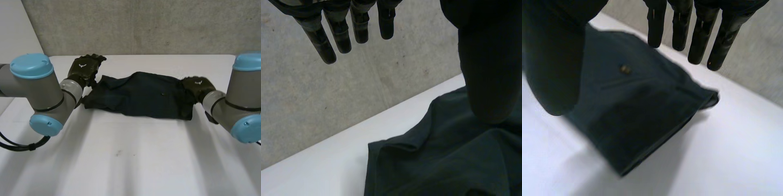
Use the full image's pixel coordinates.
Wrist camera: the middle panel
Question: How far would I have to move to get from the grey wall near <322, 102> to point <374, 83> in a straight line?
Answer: around 19 centimetres

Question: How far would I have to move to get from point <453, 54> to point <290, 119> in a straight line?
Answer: around 70 centimetres

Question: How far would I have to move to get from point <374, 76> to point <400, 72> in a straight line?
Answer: around 11 centimetres

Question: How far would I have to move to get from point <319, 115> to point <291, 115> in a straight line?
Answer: around 8 centimetres

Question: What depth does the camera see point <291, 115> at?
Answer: around 51 centimetres

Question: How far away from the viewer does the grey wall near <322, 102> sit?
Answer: around 54 centimetres

